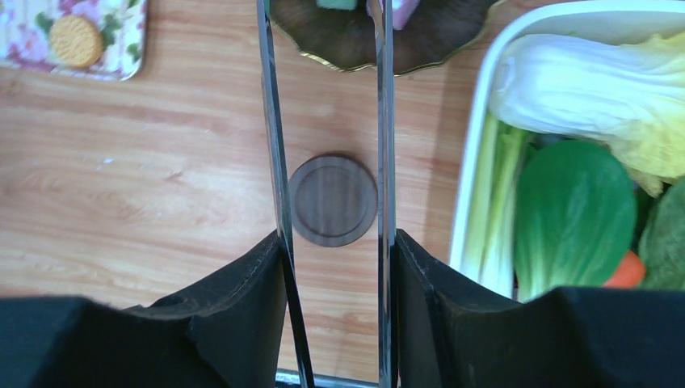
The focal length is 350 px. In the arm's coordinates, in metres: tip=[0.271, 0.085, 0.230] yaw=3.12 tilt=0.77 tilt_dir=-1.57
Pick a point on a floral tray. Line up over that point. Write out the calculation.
Floral tray: pixel (36, 54)
Spot straight below the gripper: (341, 189)
Gap right in the image ≈ -0.315 m
Gap up in the image ≈ 0.141 m
Image right, in the arm's axes = (cos(yaw), sin(yaw)) = (cos(3.12), sin(3.12)) = (-1.000, 0.022)
Image up, in the arm's axes = (-sin(yaw), cos(yaw)) = (-0.022, -1.000)
Move = gap right × image right + gap up × image up = -0.315 × (-1.000, 0.022) + 0.141 × (-0.022, -1.000) = (0.312, -0.148) m
Target = tip + move = (0.271, 0.085) + (0.312, -0.148) = (0.583, -0.063) m
Distance to move = √(0.312² + (-0.148)²) = 0.345 m
Already lined up (within 0.02 m)? 0.345 ≥ 0.02, so no
